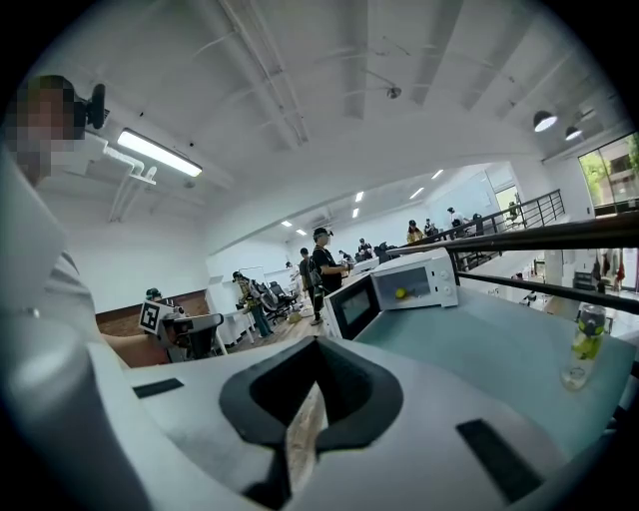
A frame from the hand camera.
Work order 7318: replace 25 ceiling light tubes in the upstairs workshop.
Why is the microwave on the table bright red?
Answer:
The microwave isn't red; it's white with a dark door.
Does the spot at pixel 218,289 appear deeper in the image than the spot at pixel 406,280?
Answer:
yes
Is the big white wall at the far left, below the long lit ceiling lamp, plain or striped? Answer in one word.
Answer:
Plain
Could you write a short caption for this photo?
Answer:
A fisheye view from a gripper shows a table with a microwave and a bottle in a busy, white-walled workspace.
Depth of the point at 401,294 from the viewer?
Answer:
0.79 m
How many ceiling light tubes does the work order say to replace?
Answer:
The work order says to replace 25 ceiling light tubes.
